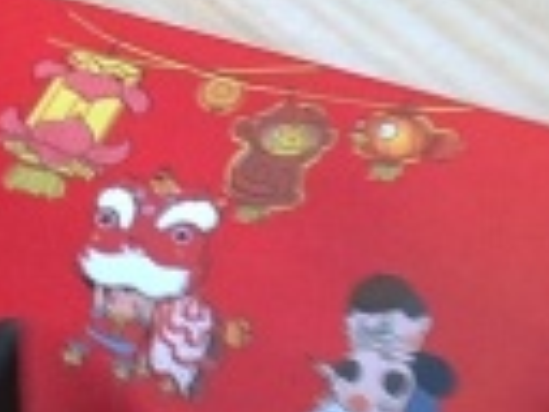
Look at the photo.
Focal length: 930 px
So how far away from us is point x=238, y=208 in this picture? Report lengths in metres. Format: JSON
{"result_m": 0.110}
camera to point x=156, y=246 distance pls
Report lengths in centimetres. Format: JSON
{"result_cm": 10.7}
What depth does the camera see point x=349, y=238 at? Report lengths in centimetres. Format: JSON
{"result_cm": 10.6}
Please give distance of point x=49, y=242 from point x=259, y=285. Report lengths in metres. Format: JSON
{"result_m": 0.026}
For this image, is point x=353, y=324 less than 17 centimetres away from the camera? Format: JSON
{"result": true}
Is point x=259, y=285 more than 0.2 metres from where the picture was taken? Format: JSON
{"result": false}
